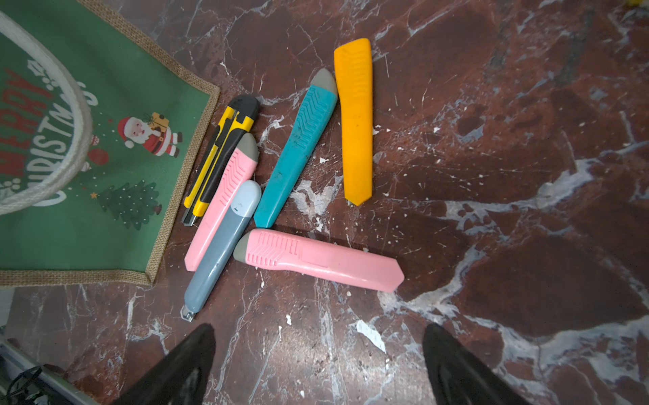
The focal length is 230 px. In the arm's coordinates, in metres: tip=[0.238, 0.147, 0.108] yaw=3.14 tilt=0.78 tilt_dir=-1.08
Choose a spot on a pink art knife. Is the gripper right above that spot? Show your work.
Pink art knife: pixel (323, 261)
Going straight down, the gripper lands at: (370, 295)
Error right in the image ≈ -0.035 m
Error up in the image ≈ 0.026 m
Image right, in the arm's axes = (cos(yaw), sin(yaw)) = (cos(3.14), sin(3.14)) = (-1.000, 0.002)
Image up, in the arm's axes = (-sin(yaw), cos(yaw)) = (-0.002, -1.000)
Move = error right * image right + error up * image up = -0.035 * (-1.000, 0.002) + 0.026 * (-0.002, -1.000) = (0.035, -0.026) m
Target = tip + move = (0.238, 0.147) + (0.035, -0.026) = (0.273, 0.121) m
Length of the move = sqrt(0.035^2 + (-0.026)^2) = 0.044 m
Lined up (within 0.02 m)? 0.044 >= 0.02, so no
